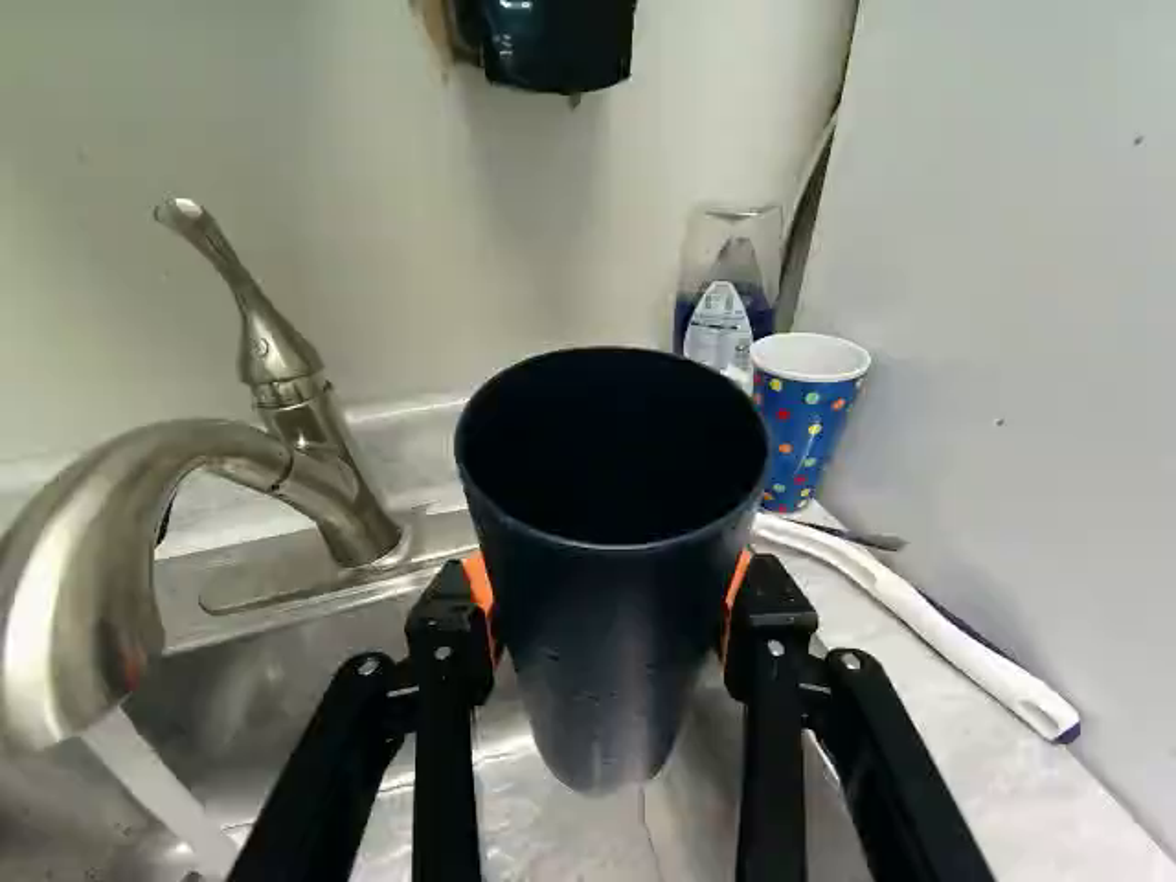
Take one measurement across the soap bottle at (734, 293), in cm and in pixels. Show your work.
Real size ≈ 8.5 cm
Edge pixels: (678, 286), (775, 299)
Size in pixels = √((775 − 678)² + (299 − 286)²) = 98 px
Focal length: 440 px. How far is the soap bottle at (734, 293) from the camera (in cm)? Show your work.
Depth = focal length × real size ÷ size in pixels = 440 × 8.5 ÷ 98 = 38.2 cm
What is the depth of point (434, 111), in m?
0.310
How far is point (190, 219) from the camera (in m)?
0.211
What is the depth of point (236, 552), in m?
0.389
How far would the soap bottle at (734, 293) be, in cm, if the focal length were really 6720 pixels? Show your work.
Depth = focal length × real size ÷ size in pixels = 6720 × 8.5 ÷ 98 = 582.9 cm
